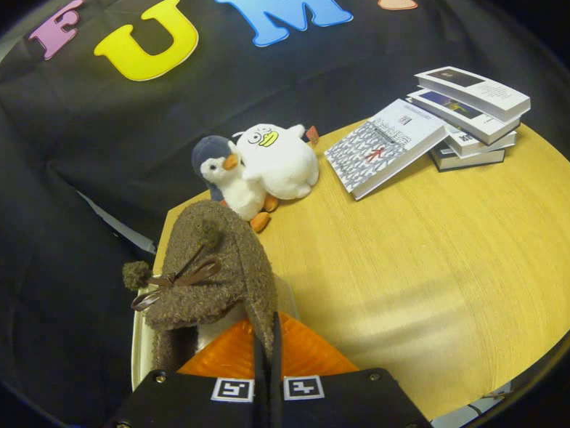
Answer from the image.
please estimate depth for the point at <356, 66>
0.600 m
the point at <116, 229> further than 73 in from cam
no
